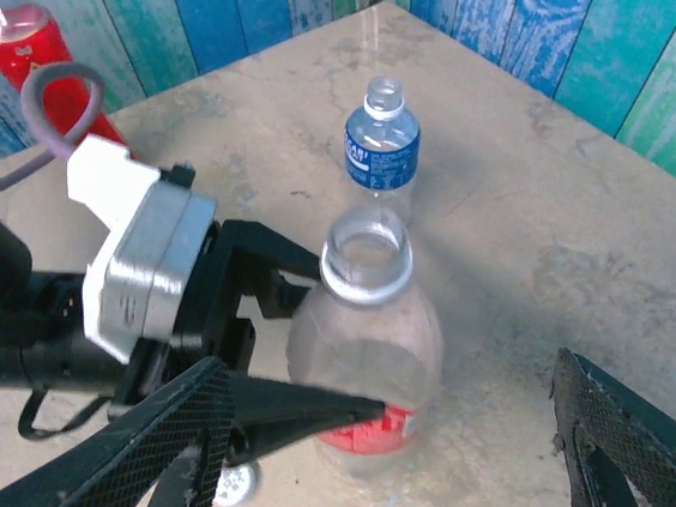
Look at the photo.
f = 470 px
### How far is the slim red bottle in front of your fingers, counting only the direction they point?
It's 32 cm.

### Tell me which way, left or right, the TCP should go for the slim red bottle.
Should be left.

